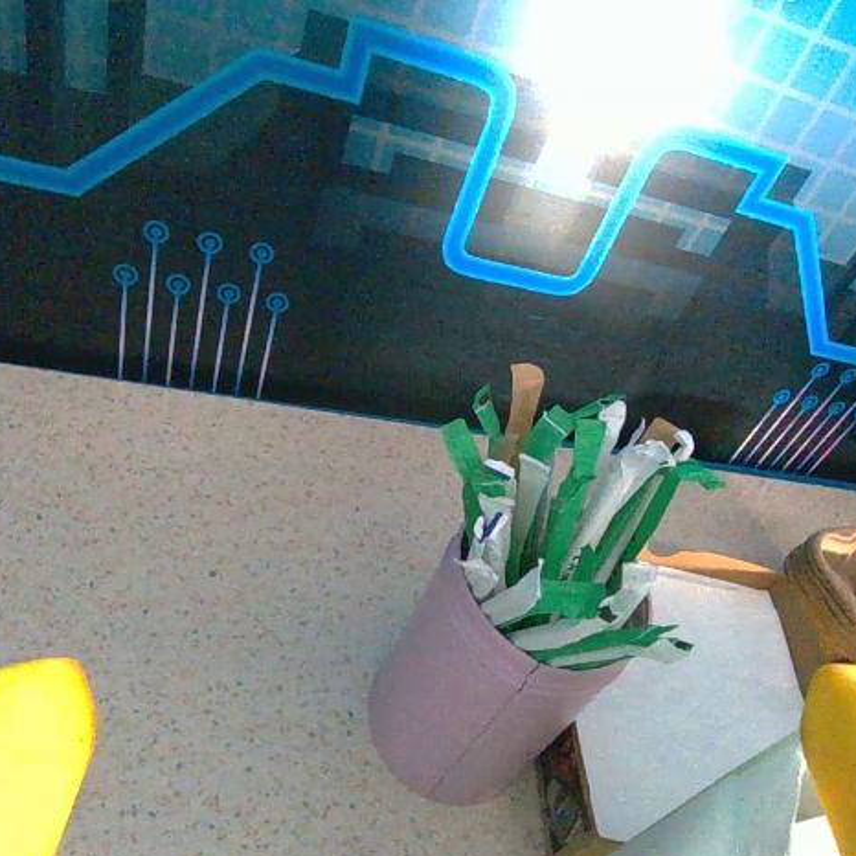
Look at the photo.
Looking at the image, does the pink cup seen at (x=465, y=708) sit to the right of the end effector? Yep.
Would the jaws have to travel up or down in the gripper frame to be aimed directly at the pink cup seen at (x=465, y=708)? Down.
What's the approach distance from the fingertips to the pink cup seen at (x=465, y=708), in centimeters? 17.9 cm.
